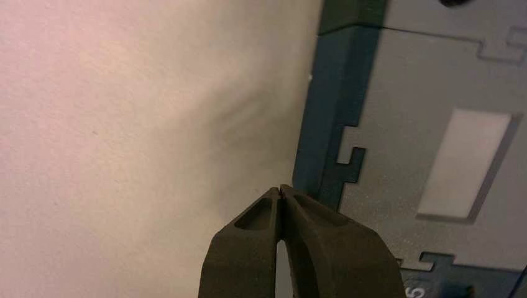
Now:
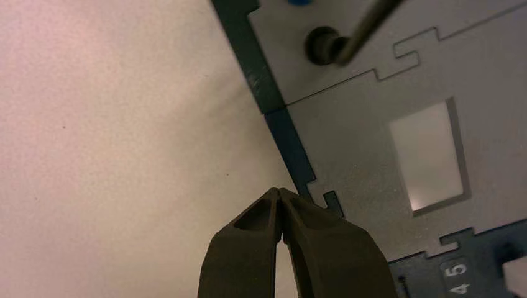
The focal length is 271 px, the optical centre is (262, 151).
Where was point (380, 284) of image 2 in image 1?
on the gripper
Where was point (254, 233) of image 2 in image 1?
on the gripper
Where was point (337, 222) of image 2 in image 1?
on the gripper
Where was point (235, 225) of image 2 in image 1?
on the gripper
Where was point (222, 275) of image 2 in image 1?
on the gripper
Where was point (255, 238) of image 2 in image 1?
on the gripper
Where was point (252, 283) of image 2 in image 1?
on the gripper
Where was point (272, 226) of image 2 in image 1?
on the gripper
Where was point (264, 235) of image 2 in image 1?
on the gripper
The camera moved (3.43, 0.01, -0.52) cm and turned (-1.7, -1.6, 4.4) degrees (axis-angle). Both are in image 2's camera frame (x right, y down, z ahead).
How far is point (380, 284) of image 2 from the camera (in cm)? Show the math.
Same point in image 1: it moves with the camera, so can't triangulate
Depth ≈ 6.9 cm
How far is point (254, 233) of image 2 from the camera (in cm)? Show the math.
Same point in image 1: it moves with the camera, so can't triangulate
Depth ≈ 8.5 cm
